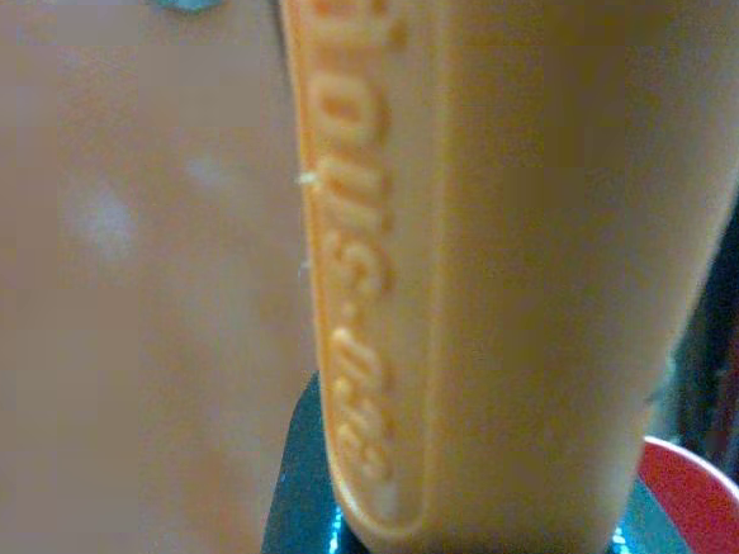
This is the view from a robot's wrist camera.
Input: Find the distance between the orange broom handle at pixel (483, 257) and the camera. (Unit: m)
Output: It's about 0.049 meters away.
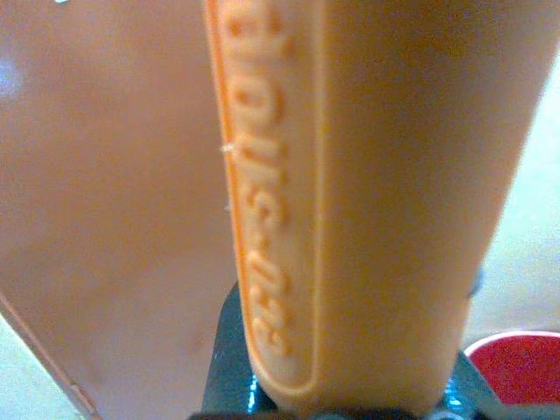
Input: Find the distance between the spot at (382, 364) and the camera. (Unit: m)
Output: It's about 0.063 meters away.
